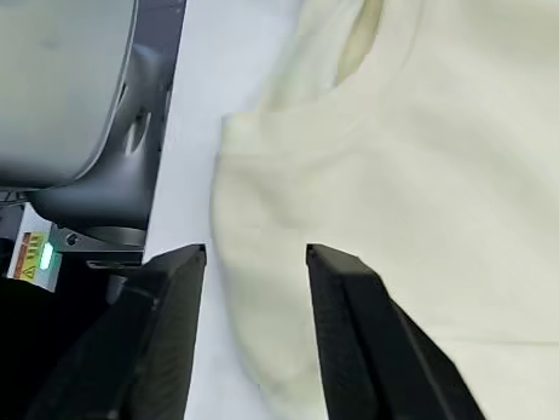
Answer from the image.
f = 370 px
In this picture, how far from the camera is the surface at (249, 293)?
15.2 cm or so.
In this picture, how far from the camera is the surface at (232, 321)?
15.1 cm or so.
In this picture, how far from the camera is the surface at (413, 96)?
16.5 cm or so.
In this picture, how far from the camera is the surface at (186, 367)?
7.4 cm or so.
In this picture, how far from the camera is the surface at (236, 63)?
19.0 cm or so.
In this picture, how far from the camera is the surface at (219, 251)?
16.0 cm or so.
